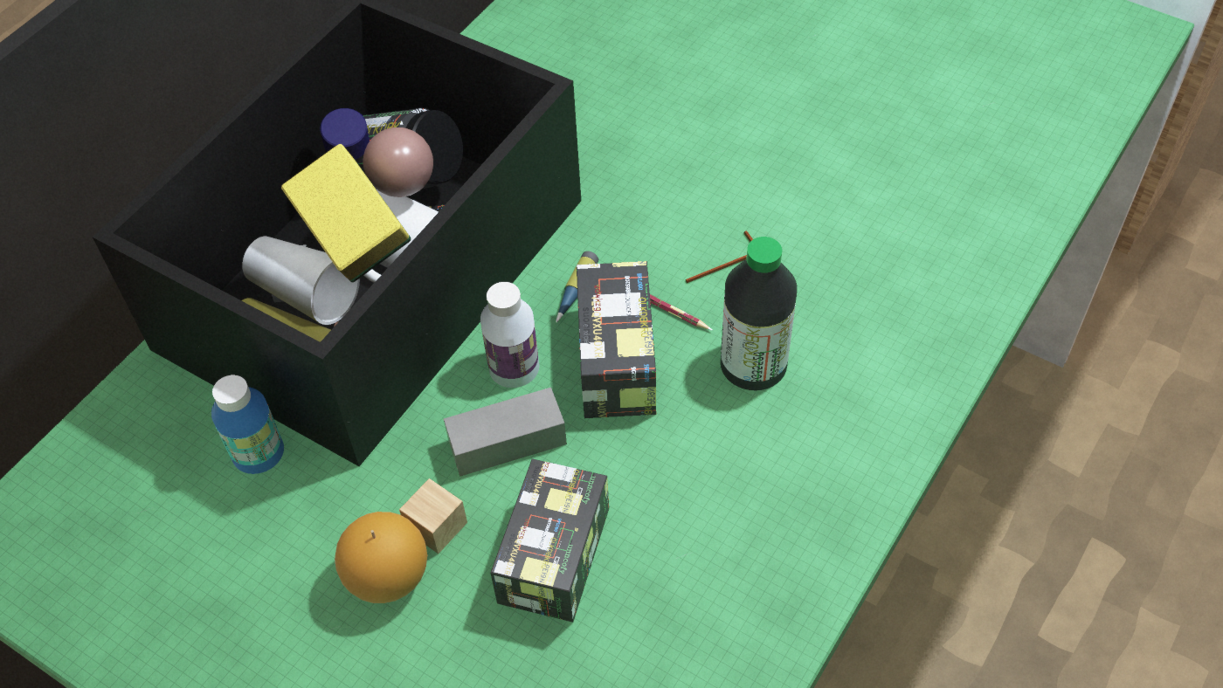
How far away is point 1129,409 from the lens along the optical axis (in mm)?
2072

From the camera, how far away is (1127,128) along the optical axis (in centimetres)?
148.0

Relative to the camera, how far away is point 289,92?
4.394 ft

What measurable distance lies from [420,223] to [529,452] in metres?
0.256

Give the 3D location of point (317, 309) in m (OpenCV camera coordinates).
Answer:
(-0.280, -0.033, 1.301)

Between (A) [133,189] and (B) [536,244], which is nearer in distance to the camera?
(B) [536,244]

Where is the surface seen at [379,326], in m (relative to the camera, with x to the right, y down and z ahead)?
(-0.200, -0.015, 1.176)

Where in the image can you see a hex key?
(721,266)

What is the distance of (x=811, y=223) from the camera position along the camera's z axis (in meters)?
1.413

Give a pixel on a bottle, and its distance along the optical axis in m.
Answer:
(758,318), 1.200 m

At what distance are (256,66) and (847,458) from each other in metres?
0.867

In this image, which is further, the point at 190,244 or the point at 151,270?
the point at 190,244

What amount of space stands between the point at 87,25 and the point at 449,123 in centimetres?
38.0

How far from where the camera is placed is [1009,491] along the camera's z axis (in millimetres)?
1995

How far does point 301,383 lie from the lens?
118.1cm

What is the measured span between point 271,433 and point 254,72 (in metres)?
0.588

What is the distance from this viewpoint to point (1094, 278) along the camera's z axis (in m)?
1.950

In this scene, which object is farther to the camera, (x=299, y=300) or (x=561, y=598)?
(x=299, y=300)

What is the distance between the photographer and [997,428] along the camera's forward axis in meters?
2.059
